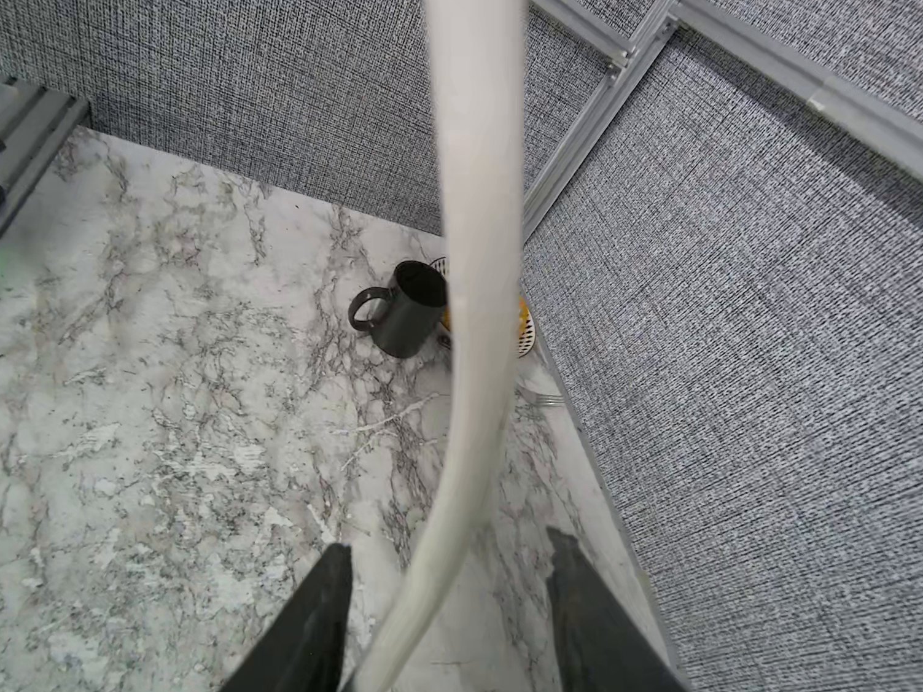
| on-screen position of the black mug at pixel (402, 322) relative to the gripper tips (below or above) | above |
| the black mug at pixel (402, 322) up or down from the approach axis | down |
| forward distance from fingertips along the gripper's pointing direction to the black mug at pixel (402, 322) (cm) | 40.8 |
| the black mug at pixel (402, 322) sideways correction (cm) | left: 7.1 |
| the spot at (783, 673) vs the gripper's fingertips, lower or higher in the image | lower |
